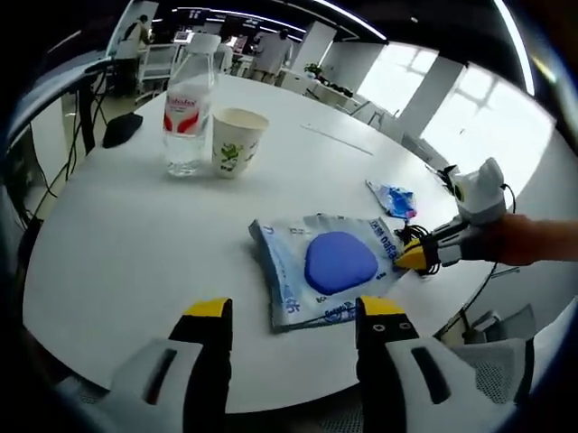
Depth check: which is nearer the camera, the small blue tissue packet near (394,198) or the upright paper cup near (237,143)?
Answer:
The upright paper cup.
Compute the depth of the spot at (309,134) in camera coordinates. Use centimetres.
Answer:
48.4 centimetres.
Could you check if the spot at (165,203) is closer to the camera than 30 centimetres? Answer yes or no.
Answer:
Yes.
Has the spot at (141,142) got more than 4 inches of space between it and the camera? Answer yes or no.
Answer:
Yes.
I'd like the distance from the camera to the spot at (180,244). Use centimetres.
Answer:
16.2 centimetres.
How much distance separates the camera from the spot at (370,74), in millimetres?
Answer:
3312 millimetres.
